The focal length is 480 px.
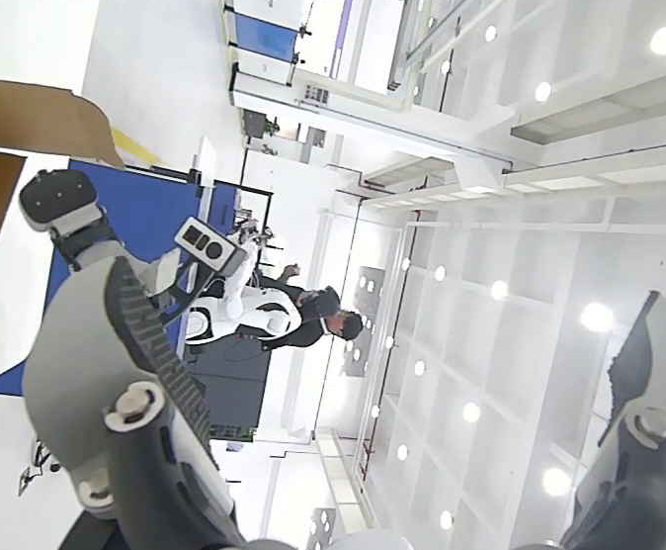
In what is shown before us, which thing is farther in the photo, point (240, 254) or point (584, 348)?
point (584, 348)

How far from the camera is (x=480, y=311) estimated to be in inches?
243.88

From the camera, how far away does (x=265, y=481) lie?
7.293 meters

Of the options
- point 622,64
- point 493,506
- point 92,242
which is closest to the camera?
point 92,242

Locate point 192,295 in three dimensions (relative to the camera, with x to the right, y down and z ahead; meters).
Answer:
(-0.143, 0.021, 0.507)

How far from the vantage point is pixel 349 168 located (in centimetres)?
781.6

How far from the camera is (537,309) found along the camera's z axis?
16.875ft

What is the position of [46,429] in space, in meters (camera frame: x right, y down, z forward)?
(-0.050, 0.027, 0.087)

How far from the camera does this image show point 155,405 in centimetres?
8.5

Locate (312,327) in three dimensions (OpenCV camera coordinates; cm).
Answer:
(-12.7, 34.2, 310.4)

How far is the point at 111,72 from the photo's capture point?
9.450ft

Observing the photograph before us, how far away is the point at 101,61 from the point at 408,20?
5060 millimetres

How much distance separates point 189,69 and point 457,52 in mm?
4112

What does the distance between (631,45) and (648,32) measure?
0.174 m

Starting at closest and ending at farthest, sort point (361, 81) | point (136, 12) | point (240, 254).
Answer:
point (240, 254) < point (136, 12) < point (361, 81)

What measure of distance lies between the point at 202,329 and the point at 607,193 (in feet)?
13.763

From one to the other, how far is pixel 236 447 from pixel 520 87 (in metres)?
6.266

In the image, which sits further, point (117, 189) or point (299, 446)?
point (299, 446)

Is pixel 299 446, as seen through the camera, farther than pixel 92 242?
Yes

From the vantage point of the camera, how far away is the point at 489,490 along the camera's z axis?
18.236 feet

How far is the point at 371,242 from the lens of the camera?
805.0 centimetres

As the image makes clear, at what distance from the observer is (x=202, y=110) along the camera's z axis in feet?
18.349

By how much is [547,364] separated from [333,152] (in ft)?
15.518
